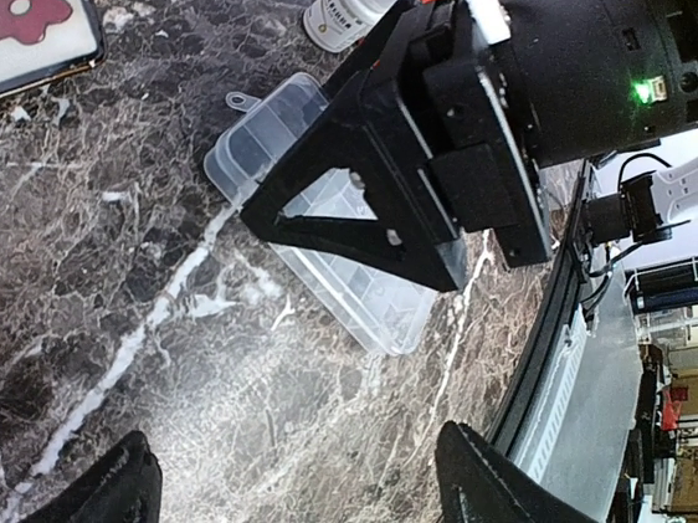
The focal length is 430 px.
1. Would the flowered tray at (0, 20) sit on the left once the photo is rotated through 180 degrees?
no
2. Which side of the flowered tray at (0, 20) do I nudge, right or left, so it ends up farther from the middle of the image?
right
